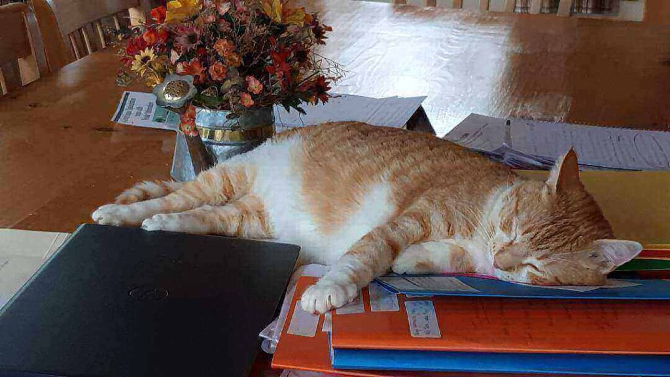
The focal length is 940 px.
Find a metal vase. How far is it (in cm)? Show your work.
Location: (220, 139)
Edge pixels: (172, 162), (273, 112)
Size in the image = sqrt((273 - 172)^2 + (162 - 112)^2) = 113 px
Real size: about 11.8 cm
Distance = focal length * real size / size in the image = 940 * 11.8 / 113 = 98.2 cm
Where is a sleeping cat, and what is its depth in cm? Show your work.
Location: (390, 211)
Edge pixels: (101, 207), (639, 247)
Size in the image = sqrt((639 - 101)^2 + (247 - 207)^2) = 539 px
Real size: about 54.7 cm
Distance = focal length * real size / size in the image = 940 * 54.7 / 539 = 95.4 cm
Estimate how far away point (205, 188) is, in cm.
99.0
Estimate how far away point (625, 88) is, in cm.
139.3
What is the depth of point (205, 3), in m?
0.924
